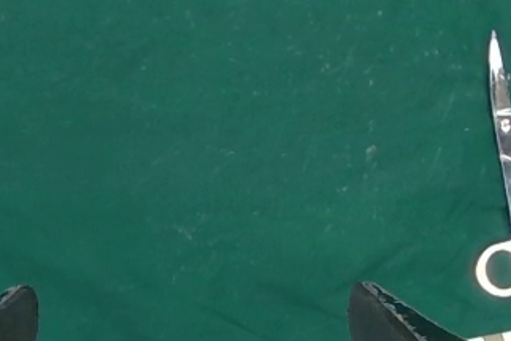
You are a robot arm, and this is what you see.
> Determine the axial distance between the fingertips and the cloth at pixel (197, 27). (in metres)
Approx. 0.196 m.
